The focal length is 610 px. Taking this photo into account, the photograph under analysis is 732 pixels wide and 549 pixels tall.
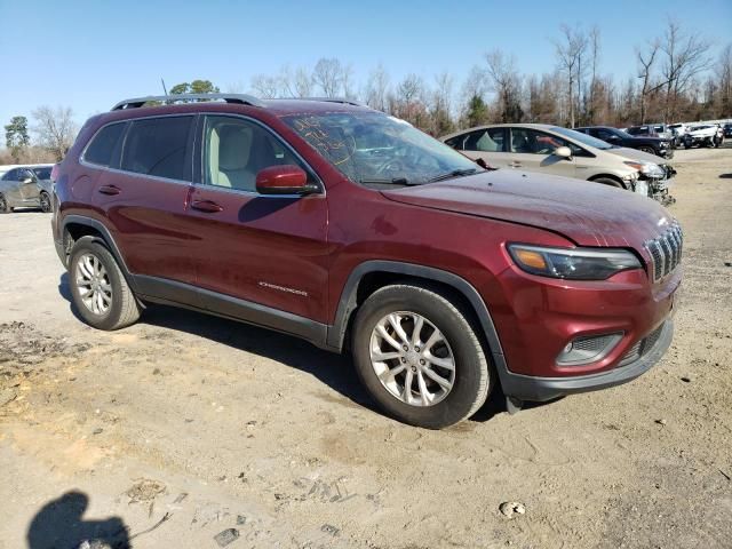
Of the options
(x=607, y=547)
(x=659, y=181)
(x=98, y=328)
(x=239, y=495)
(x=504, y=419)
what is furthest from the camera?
(x=659, y=181)

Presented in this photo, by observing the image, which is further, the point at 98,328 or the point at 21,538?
the point at 98,328

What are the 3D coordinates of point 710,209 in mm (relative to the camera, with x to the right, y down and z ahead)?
(6274, -1176, 11086)

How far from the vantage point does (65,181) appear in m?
5.41

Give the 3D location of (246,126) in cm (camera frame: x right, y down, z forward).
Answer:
(-82, -101, 416)

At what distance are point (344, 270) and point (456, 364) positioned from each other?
83 cm

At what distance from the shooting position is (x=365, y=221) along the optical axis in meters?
3.41

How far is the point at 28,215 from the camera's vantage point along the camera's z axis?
17922 mm

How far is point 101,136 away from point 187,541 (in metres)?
3.86

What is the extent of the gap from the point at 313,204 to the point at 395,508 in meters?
1.77

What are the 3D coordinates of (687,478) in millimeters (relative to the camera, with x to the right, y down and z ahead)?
(1526, 968, 2889)

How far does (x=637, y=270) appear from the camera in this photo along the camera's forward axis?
3.01m

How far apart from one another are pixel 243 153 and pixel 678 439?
10.4ft

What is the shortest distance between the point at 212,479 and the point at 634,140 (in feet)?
90.9

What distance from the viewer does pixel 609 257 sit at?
9.66 feet

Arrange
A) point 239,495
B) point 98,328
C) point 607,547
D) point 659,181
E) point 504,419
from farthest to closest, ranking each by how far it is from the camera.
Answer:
point 659,181 > point 98,328 > point 504,419 > point 239,495 > point 607,547

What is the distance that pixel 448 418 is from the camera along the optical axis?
131 inches

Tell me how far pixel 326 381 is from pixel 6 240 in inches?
396

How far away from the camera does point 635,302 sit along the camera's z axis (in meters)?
2.98

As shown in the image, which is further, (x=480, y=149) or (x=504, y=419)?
(x=480, y=149)

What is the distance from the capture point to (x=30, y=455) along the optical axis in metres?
3.32

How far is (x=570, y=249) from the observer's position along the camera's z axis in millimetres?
2900

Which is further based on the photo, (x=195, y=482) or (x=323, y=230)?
(x=323, y=230)
